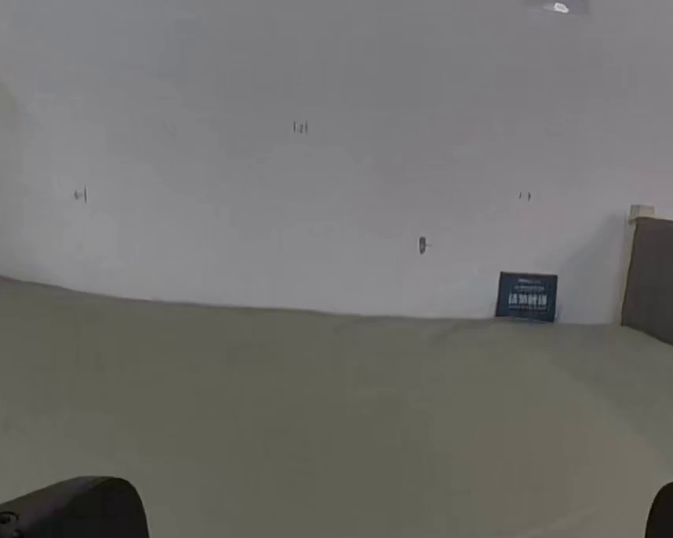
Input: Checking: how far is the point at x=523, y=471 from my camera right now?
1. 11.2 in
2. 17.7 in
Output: 2
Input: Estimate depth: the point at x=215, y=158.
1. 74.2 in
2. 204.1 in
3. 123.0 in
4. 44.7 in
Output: 4
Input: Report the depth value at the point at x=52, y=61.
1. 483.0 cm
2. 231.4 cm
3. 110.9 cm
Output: 3
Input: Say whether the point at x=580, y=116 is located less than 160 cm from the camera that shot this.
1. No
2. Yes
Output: 2
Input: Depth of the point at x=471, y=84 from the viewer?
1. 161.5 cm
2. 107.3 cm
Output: 2
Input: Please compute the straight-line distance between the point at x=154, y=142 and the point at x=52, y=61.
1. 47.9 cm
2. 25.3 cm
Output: 1
